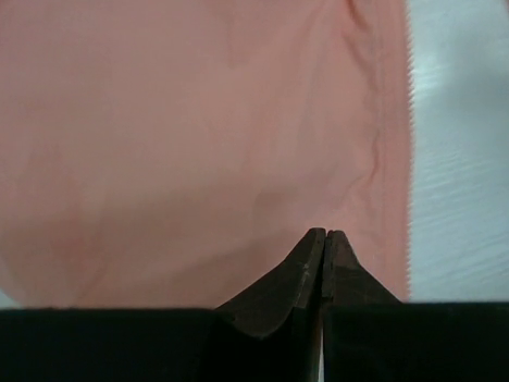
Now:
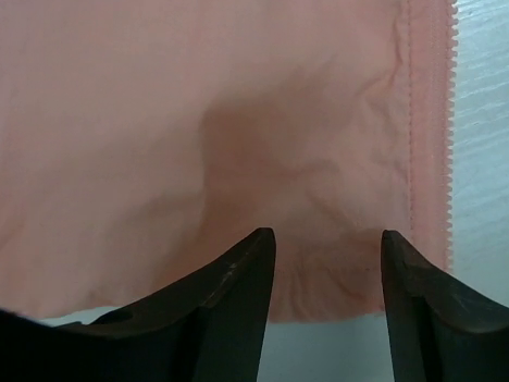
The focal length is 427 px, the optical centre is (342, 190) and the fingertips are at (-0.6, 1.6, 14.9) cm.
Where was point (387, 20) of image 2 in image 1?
[370, 140]
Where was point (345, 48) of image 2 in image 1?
[341, 156]
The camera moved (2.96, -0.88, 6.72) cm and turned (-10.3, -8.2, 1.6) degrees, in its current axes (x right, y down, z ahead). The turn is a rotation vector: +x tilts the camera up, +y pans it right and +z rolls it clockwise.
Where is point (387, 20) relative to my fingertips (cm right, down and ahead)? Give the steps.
In image 1: (370, 140)
Lens distortion: small
Corrected for the turn = (370, 140) rotated by (10.3, 8.2, -1.6) degrees = (432, 56)
Parallax in x = 432 - 387 = 45 px
Pixels from centre = 432 - 342 = 90 px
Depth = (focal length * move right - pixels from centre * move ahead) / parallax = (427 * 2.96 - 90 * 6.72) / 45 = (1263.92 - 604.8) / 45 = 659.12 / 45 = 14.6 cm
Right of the camera = (x - centre x) * depth / focal length = (387 - 342) * 14.6 / 427 = 1.5 cm
Down from the camera = (y - centre y) * depth / focal length = (20 - 190) * 14.6 / 427 = -5.8 cm
Offset = (right, down, depth) - fingertips = (1.5, -5.8, 14.6) - (-0.6, 1.6, 14.9) = (2.1, -7.4, -0.3) cm
If I closed now, would that point be between the fingertips? no
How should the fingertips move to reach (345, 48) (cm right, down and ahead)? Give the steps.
In image 1: (341, 156)
Lens distortion: small
Corrected for the turn = (341, 156) rotated by (10.3, 8.2, -1.6) degrees = (402, 75)
Parallax in x = 402 - 345 = 57 px
Pixels from centre = 402 - 342 = 60 px
Depth = (focal length * move right - pixels from centre * move ahead) / parallax = (427 * 2.96 - 60 * 6.72) / 57 = (1263.92 - 403.2) / 57 = 860.72 / 57 = 15.1 cm
Right of the camera = (x - centre x) * depth / focal length = (345 - 342) * 15.1 / 427 = 0.1 cm
Down from the camera = (y - centre y) * depth / focal length = (48 - 190) * 15.1 / 427 = -5.0 cm
Offset = (right, down, depth) - fingertips = (0.1, -5.0, 15.1) - (-0.6, 1.6, 14.9) = (0.7, -6.6, 0.2) cm
If I closed now, would that point be between the fingertips? no
